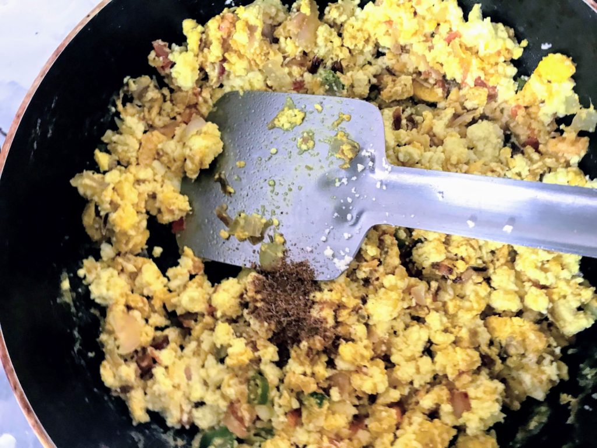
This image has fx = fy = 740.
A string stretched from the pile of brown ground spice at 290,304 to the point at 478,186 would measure 8.5 cm.
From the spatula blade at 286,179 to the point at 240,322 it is 6.1 cm.
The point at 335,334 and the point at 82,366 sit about 9.7 cm from each other.
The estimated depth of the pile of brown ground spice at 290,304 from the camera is 29.0 cm.
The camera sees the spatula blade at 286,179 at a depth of 30.1 cm.
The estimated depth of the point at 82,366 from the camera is 27.7 cm.
